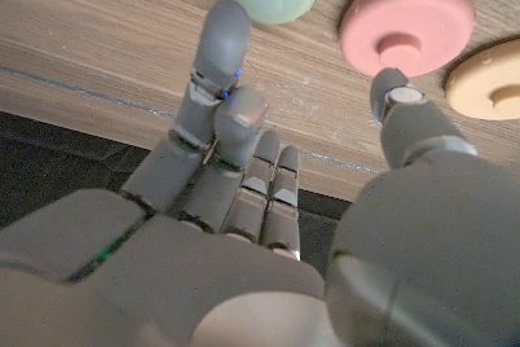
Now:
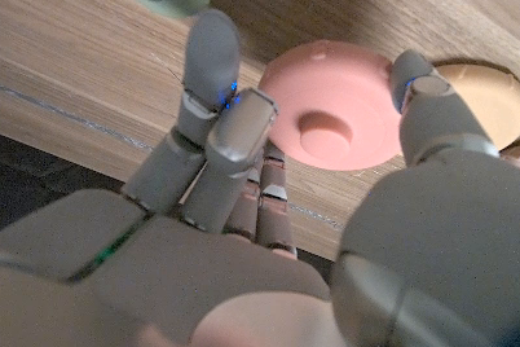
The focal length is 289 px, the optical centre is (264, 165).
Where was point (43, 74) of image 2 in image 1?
[118, 73]
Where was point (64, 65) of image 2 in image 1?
[141, 65]
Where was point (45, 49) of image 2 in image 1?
[126, 53]
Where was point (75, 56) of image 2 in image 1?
[155, 56]
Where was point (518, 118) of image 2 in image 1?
out of view
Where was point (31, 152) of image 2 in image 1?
[88, 138]
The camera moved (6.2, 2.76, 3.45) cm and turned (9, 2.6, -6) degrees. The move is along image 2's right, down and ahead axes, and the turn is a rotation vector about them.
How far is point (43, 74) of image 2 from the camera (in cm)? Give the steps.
Match in image 1: (118, 73)
Lens distortion: small, but non-square pixels can throw off triangulation
Depth by eye ≈ 32.4 cm
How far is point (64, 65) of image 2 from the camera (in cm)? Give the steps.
Match in image 1: (141, 65)
Lens distortion: small, but non-square pixels can throw off triangulation
Depth by eye ≈ 29.6 cm
